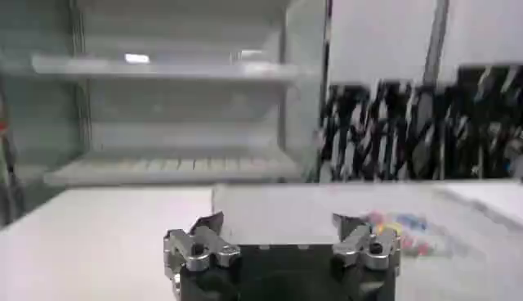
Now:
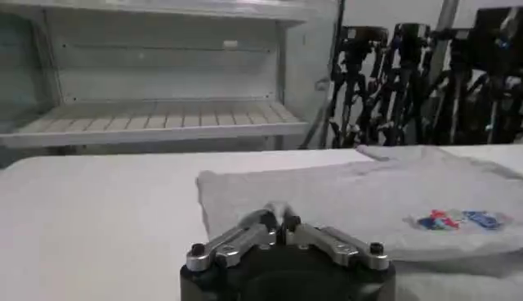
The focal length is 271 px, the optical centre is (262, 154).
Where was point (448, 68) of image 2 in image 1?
[431, 118]
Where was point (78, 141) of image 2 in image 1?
[105, 181]
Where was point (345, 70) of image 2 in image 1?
[337, 121]
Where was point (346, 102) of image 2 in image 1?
[339, 149]
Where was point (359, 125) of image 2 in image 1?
[352, 167]
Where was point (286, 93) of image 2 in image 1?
[286, 141]
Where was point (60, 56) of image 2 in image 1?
[95, 111]
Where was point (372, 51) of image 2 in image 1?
[357, 106]
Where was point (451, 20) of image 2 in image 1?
[435, 75]
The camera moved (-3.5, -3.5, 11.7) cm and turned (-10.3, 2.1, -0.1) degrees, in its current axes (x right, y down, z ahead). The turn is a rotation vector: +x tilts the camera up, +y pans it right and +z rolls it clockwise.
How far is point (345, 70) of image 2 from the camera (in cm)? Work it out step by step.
In image 1: (337, 121)
Lens distortion: small
Without the rotation = (337, 121) rotated by (10.3, -2.1, 0.1) degrees = (329, 71)
Shift in x = 329 − 345 = -16 px
Pixels from centre = 329 − 262 = 67 px
Depth = (focal length × move right − pixels from centre × move ahead) / shift = (271 × (-3.5) − 67 × 11.7) / (-16) = (-948.5 − 783.9) / (-16) = -1732.4 / (-16) = 108.3 cm
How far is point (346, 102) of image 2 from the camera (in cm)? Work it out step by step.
In image 1: (339, 149)
Lens distortion: small
Without the rotation = (339, 149) rotated by (10.3, -2.1, 0.1) degrees = (330, 100)
Shift in x = 330 − 346 = -16 px
Pixels from centre = 330 − 262 = 68 px
Depth = (focal length × move right − pixels from centre × move ahead) / shift = (271 × (-3.5) − 68 × 11.7) / (-16) = (-948.5 − 795.6) / (-16) = -1744.1 / (-16) = 109.0 cm
